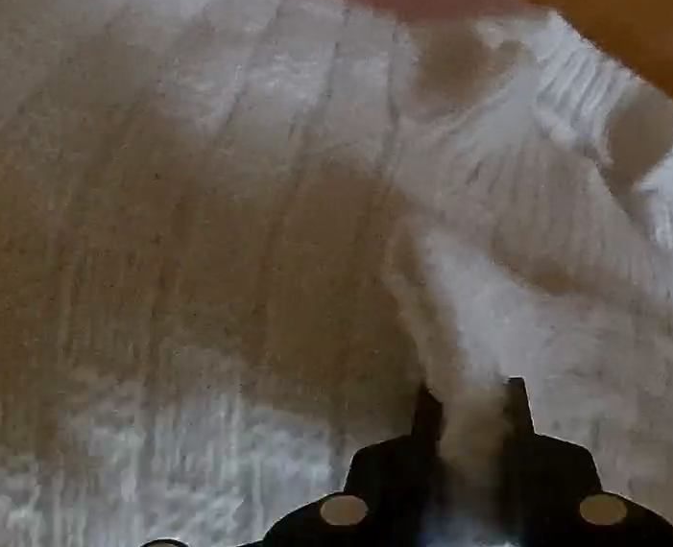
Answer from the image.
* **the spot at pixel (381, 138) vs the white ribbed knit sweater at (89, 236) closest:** the white ribbed knit sweater at (89, 236)
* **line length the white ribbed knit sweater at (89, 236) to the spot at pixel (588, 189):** 170 mm
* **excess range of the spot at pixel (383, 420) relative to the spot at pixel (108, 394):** 22 mm
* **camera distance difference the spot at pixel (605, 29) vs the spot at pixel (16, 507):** 243 mm
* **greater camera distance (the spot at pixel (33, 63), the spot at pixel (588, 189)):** the spot at pixel (588, 189)
